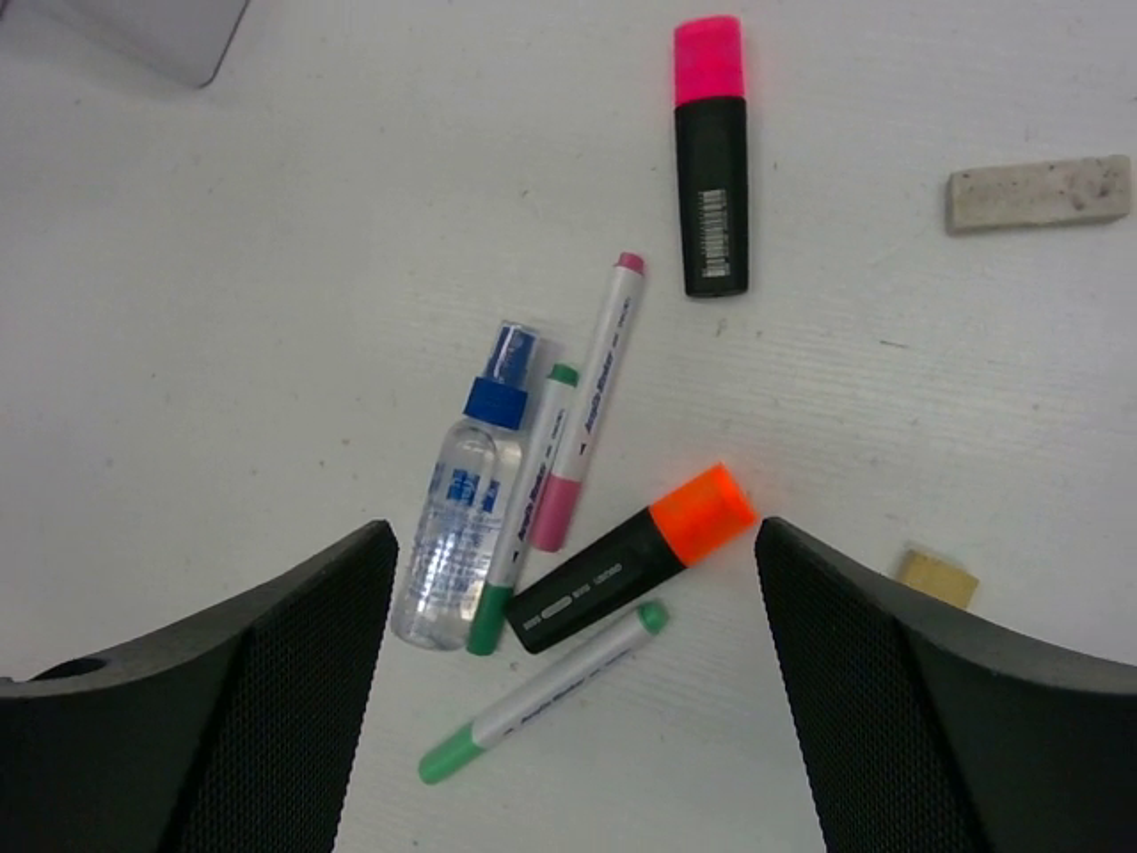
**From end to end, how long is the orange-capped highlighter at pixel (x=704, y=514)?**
10.3cm

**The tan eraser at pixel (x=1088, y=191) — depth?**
23.1cm

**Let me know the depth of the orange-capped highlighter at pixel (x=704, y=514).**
25.4cm

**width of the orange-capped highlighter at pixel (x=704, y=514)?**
2.6cm

